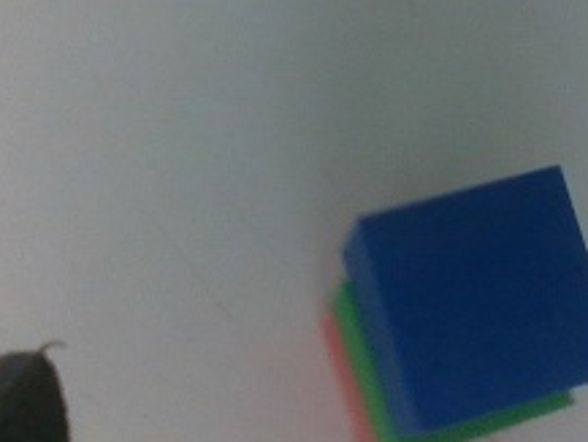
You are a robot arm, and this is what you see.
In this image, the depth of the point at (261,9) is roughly 444 millimetres.
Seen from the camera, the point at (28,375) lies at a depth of 123 millimetres.
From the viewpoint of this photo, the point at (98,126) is 437 millimetres away.
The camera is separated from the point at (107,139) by 436 millimetres.
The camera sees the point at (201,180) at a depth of 433 millimetres.
